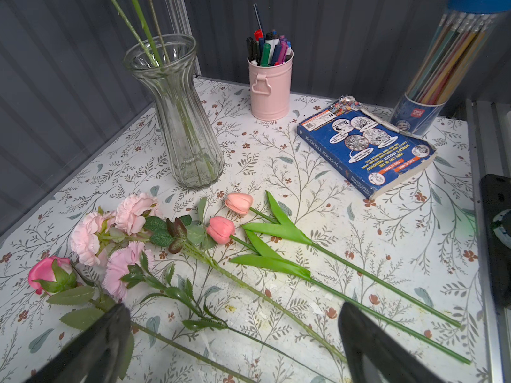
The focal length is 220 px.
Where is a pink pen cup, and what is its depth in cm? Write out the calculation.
Pixel: (269, 78)
Edges: (271, 66), (274, 119)
Apparent size = sqrt((274 - 271)^2 + (119 - 66)^2) = 53 px
Physical size: about 10.7 cm
Distance from the camera = focal length * physical size / apparent size = 220 * 10.7 / 53 = 44.4 cm
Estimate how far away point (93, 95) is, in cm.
50.2
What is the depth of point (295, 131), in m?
0.468
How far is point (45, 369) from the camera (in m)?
0.061
